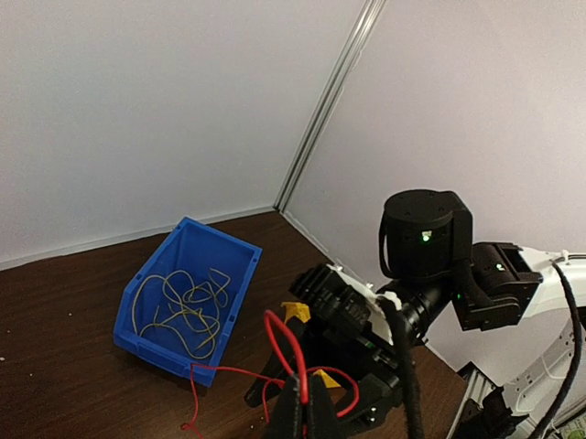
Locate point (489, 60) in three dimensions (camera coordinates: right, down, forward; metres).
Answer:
(0.408, -0.363, 0.514)

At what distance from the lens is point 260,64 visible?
57.3 centimetres

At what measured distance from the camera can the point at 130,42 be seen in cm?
36.5

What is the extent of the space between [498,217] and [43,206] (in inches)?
34.91

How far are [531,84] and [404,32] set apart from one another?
0.326 metres

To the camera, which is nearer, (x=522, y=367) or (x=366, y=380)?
(x=366, y=380)

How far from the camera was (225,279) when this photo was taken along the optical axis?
0.559 m

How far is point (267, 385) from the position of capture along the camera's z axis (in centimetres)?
21.1

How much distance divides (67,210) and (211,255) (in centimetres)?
28.9

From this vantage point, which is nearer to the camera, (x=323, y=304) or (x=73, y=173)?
(x=323, y=304)

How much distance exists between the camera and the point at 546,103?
0.459m

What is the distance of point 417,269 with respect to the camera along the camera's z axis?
22.8 cm

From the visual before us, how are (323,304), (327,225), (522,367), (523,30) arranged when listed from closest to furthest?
(323,304), (523,30), (522,367), (327,225)

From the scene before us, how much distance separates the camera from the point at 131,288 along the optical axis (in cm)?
35.8

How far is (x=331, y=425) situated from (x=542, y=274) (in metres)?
0.278

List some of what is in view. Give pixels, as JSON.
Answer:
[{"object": "red cable", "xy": [298, 353]}]

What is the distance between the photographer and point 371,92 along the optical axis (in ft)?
2.329

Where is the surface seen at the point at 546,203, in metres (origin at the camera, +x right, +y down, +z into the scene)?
(0.507, -0.052, 0.499)
